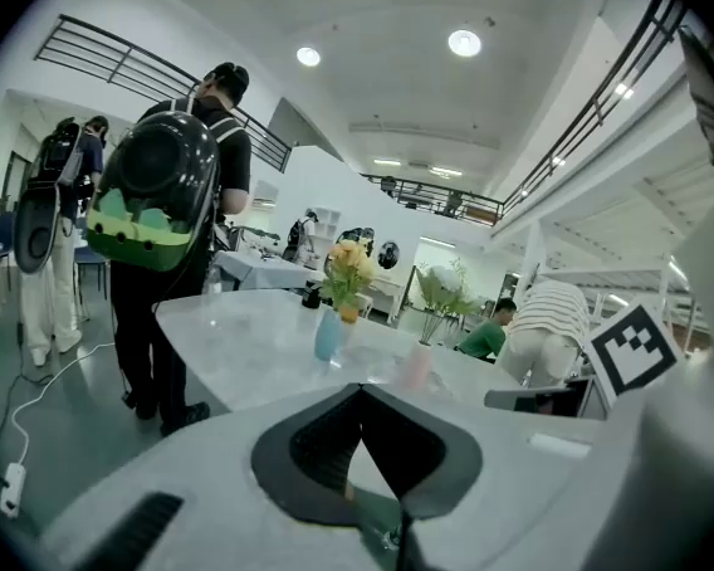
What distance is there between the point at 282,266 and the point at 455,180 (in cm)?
560.7

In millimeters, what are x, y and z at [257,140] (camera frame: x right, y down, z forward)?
(-2306, -3361, 3486)

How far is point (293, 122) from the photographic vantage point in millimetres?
4294

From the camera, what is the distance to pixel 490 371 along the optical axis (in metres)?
0.600

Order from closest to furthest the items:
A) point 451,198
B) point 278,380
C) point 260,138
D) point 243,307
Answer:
point 278,380 < point 243,307 < point 260,138 < point 451,198

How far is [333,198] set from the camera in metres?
4.044

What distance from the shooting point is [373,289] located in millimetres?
3597

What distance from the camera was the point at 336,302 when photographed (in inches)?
17.27

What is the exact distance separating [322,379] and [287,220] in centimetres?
450.4

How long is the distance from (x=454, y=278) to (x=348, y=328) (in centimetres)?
46.0

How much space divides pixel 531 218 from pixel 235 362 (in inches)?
153.00

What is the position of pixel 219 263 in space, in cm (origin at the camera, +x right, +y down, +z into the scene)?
(-129.3, -21.2, 156.3)

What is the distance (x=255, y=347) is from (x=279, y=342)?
0.225 ft

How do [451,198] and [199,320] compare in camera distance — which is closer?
[199,320]

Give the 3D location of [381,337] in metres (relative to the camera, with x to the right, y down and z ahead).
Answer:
(0.094, 0.200, 0.706)

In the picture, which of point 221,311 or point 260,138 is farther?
point 260,138

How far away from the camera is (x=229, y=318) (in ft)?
1.631

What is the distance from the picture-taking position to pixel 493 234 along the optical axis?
4.172 metres

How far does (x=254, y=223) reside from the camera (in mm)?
4453

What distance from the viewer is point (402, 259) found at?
3765 mm

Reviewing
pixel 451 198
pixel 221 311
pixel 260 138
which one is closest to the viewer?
pixel 221 311

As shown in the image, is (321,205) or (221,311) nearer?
(221,311)

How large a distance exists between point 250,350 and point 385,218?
3.892 metres
